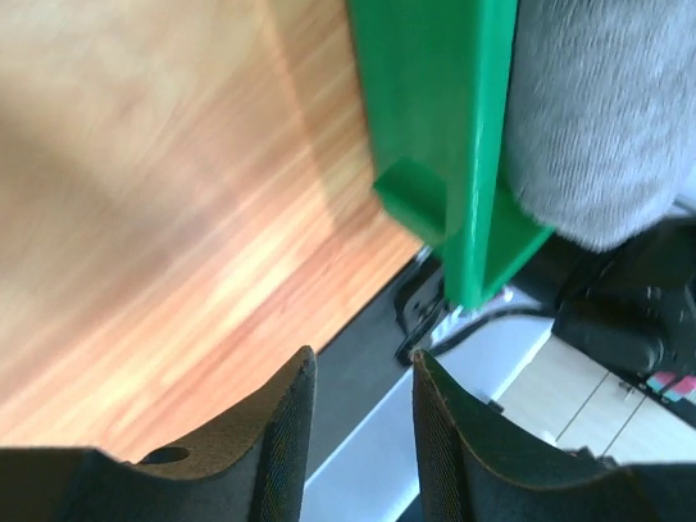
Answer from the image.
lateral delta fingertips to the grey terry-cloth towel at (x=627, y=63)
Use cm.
right: 7 centimetres

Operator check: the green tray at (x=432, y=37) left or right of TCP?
right

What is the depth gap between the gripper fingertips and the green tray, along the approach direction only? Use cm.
4 centimetres

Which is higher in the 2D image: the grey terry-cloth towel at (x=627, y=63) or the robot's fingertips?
the grey terry-cloth towel at (x=627, y=63)

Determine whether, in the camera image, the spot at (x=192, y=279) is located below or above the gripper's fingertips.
above

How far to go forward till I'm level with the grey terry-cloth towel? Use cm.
6 centimetres

